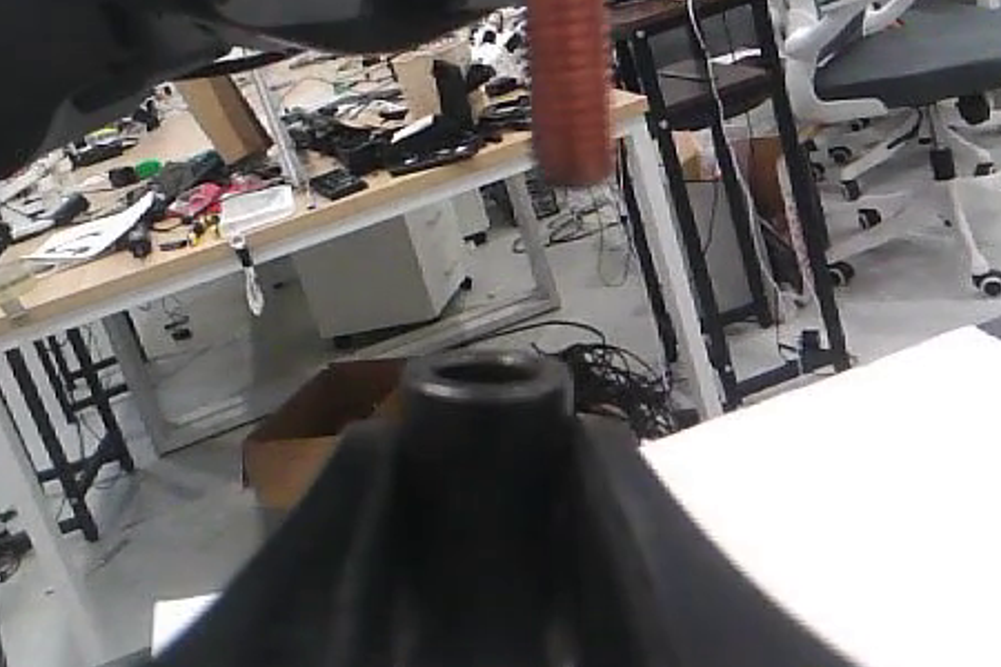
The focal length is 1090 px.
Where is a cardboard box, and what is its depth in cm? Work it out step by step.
Position in the image: (283, 456)
Opposite edges: (251, 485), (396, 360)
Size in pixels = √((396 - 251)² + (485 - 360)²) = 191 px
Real size ≈ 39.6 cm
Depth = focal length × real size / size in pixels = 1090 × 39.6 / 191 = 226.0 cm
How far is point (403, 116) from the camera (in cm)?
215.5
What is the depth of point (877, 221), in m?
2.904
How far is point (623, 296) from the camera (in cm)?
291.4
